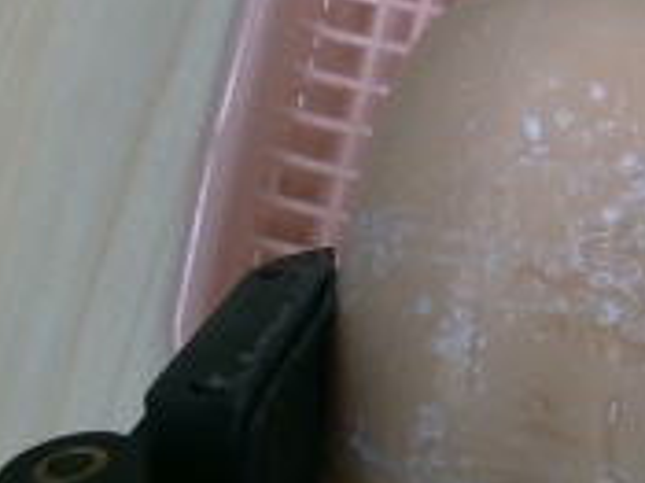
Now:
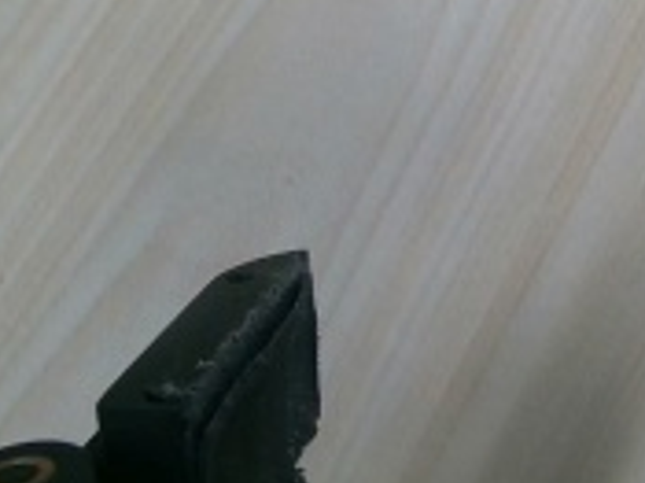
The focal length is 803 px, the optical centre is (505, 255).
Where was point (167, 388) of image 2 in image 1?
on the gripper
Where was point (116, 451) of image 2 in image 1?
on the gripper
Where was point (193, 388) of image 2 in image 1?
on the gripper
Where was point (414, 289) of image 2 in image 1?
out of view
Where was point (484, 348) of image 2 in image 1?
out of view
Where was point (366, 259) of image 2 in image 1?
out of view
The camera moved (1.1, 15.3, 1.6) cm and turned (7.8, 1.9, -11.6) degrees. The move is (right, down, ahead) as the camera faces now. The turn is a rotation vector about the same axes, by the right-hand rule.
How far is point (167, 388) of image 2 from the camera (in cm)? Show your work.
Match in image 1: it moves with the camera, so can't triangulate
Depth by eye ≈ 6.7 cm
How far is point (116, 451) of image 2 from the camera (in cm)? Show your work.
Match in image 1: it moves with the camera, so can't triangulate
Depth by eye ≈ 6.6 cm
